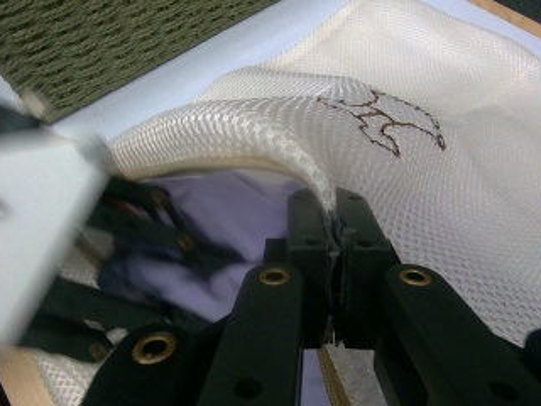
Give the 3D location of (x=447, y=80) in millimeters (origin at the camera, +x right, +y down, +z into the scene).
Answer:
(160, -111, 324)

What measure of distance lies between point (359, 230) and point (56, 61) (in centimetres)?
30.8

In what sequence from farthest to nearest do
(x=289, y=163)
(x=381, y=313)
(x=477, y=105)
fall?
(x=477, y=105) → (x=289, y=163) → (x=381, y=313)

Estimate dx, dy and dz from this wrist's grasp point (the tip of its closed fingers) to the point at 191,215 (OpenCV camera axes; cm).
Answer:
(-4.9, -0.1, 5.7)

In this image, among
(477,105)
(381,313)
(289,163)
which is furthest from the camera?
(477,105)

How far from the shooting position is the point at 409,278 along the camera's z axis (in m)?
0.07

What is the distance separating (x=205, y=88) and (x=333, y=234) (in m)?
0.28

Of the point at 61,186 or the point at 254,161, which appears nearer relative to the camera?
the point at 61,186

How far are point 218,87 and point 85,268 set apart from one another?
0.21 metres

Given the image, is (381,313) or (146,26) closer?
(381,313)

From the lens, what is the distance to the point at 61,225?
0.09 m

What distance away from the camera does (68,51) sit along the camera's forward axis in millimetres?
297

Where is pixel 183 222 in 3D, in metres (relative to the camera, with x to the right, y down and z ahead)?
(-0.039, 0.009, 0.168)

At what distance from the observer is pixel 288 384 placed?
4.8 centimetres

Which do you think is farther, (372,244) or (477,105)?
(477,105)

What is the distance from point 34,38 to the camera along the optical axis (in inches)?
10.91

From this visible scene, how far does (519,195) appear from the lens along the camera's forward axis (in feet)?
0.87

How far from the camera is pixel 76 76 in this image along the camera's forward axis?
314mm

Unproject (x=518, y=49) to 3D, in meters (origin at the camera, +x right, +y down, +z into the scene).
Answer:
(0.236, -0.146, 0.337)

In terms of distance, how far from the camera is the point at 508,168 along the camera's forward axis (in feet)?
0.91

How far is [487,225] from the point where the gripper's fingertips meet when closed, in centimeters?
18.7

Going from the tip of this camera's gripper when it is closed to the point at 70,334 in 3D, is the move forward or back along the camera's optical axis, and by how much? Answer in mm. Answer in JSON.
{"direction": "forward", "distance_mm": 29}

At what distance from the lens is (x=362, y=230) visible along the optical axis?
83mm

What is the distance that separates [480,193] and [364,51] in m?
0.18

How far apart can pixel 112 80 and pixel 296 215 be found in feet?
1.01

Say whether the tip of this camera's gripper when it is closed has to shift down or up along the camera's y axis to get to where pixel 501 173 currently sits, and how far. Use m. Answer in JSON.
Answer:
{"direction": "up", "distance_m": 0.029}

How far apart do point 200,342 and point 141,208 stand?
111 mm
